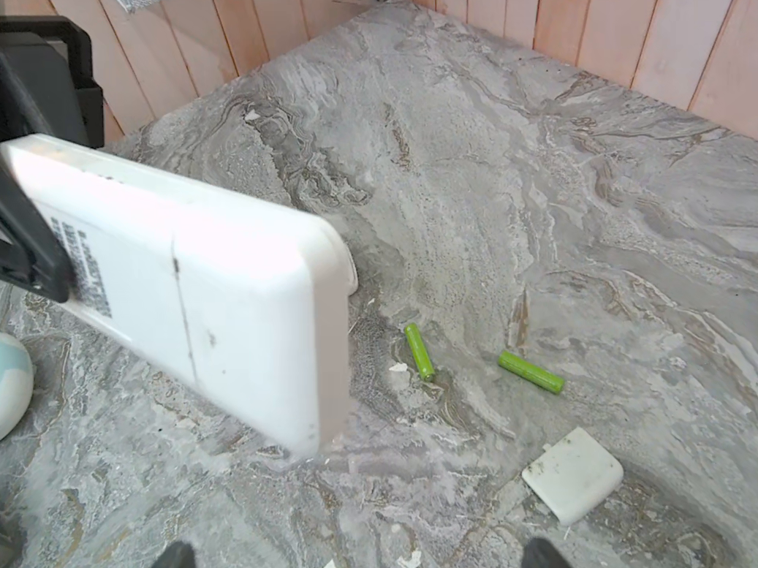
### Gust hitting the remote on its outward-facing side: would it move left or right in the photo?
Right

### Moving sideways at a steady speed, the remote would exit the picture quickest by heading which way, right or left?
Left

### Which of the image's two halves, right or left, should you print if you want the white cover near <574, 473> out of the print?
Left

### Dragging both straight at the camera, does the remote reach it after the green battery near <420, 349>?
No

